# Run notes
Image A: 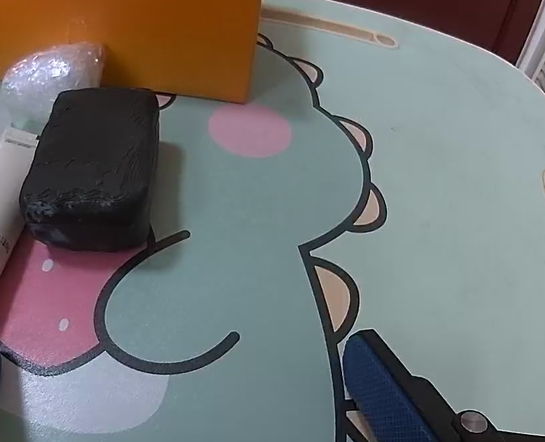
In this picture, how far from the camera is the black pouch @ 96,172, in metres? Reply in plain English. Approximately 0.112 metres.
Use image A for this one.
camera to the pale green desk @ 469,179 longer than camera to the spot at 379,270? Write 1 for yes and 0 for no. 1
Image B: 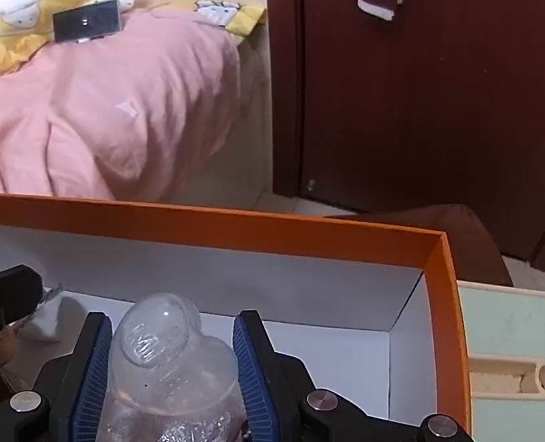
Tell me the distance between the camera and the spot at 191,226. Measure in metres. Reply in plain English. The camera is 0.138 metres from the spot at 191,226.
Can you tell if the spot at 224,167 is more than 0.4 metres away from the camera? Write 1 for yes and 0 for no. 1
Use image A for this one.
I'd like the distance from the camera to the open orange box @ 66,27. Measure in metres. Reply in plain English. 0.146 metres from the camera.
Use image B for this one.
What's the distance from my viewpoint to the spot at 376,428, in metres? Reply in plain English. 0.076 metres, roughly.
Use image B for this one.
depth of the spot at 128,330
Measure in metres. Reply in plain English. Approximately 0.113 metres.
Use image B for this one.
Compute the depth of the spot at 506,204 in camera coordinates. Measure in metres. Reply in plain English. The depth is 0.851 metres.
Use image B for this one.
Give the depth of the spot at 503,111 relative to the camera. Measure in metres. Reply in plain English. 0.720 metres, roughly.
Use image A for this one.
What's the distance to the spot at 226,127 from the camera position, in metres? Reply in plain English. About 0.176 metres from the camera.
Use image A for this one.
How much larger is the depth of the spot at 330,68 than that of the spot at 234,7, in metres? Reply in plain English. Estimated 0.076 metres.
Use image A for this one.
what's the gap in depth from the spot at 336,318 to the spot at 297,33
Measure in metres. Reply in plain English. Around 0.108 metres, I think.
